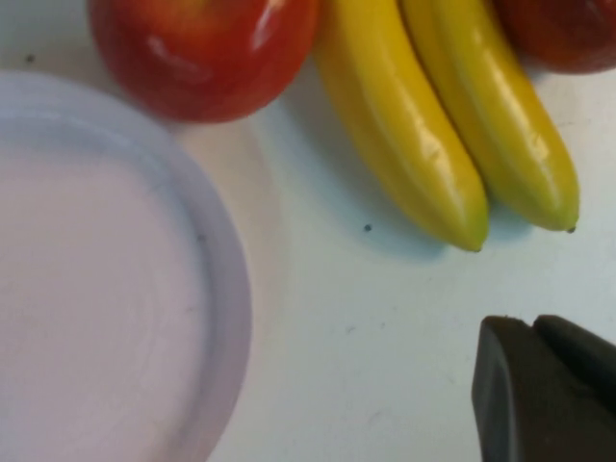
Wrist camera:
distance camera to the bananas at <433, 144> (inches) = 9.1
distance camera to the point at <401, 269> (inches) = 10.6
distance camera to the point at <448, 224> (inches) = 9.5
distance camera to the point at <414, 276> (inches) = 10.6
distance camera to the point at <222, 237> (inches) = 9.7
distance camera to the point at <270, 244> (inches) = 10.3
